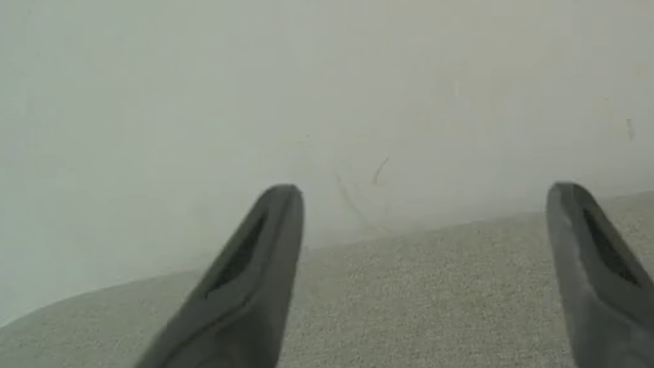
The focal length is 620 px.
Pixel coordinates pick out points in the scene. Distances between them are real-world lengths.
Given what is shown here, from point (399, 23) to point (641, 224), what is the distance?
0.245m

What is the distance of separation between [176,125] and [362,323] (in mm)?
287

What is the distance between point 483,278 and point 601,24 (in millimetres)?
242

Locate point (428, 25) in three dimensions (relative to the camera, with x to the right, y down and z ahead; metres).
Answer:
(0.080, -0.127, 0.488)

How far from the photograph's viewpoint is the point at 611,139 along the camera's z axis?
1.681ft

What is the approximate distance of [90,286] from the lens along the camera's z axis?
0.694 metres

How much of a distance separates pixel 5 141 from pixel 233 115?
0.209m

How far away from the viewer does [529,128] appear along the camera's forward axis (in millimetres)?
521

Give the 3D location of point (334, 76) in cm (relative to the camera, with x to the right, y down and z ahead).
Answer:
(0.6, -9.1, 52.6)

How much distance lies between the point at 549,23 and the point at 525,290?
23.5 cm

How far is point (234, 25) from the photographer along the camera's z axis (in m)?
0.516

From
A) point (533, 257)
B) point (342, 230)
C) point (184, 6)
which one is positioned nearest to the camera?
point (533, 257)

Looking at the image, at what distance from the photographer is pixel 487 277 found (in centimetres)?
36.8

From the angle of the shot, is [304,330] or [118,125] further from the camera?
[118,125]

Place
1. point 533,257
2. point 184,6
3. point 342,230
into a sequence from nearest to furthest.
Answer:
point 533,257 → point 184,6 → point 342,230

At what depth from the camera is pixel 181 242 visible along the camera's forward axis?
65.3 centimetres

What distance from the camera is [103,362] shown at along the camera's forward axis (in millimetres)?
432

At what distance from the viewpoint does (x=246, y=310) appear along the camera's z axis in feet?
0.286

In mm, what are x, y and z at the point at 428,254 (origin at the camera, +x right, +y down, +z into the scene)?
(67, 47, 414)

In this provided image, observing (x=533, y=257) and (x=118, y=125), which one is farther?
(x=118, y=125)

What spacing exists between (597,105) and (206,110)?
0.338 meters

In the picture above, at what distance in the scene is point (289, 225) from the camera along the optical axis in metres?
0.102
